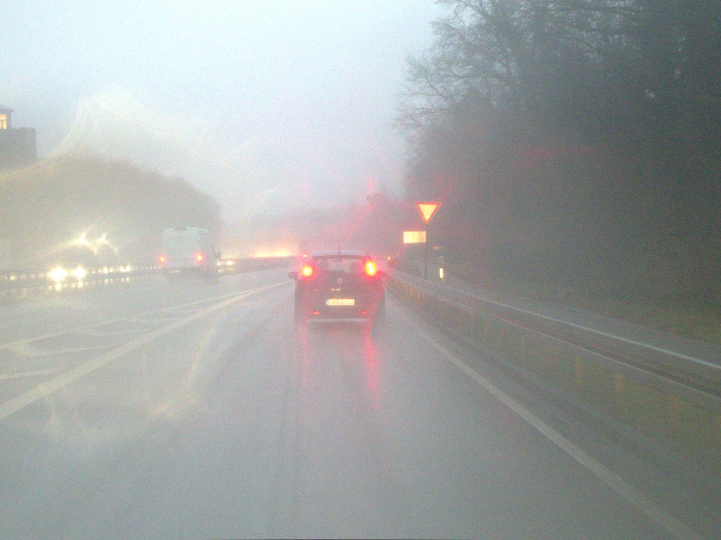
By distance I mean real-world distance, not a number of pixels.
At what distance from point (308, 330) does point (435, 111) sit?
2209 centimetres

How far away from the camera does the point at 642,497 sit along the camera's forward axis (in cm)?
990

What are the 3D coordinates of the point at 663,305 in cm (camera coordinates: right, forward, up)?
(637, 3267, -74)

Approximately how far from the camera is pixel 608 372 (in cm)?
1777

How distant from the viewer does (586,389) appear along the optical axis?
16087mm

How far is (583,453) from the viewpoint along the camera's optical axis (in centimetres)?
1150

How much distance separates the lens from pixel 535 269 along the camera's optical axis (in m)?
47.9

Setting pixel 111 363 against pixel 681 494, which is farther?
pixel 111 363

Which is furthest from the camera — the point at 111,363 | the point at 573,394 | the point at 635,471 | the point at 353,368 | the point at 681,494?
the point at 353,368

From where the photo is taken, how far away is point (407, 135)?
4809 cm

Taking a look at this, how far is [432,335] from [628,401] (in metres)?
33.4

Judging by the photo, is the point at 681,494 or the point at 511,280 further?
the point at 511,280

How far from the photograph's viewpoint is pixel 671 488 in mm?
9905

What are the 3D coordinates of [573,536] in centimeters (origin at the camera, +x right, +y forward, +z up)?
(116, 847, -145)

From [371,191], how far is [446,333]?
4.97 meters

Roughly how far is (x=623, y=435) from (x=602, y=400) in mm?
2226

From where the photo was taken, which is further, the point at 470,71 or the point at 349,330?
the point at 470,71

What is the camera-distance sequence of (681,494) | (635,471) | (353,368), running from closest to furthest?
(681,494) < (635,471) < (353,368)

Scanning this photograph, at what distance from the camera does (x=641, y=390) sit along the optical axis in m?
15.6

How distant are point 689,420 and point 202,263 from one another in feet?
204

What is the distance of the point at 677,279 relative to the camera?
130ft

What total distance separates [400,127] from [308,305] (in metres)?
21.7

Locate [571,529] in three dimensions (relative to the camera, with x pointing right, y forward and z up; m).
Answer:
(1.17, 8.57, -1.43)
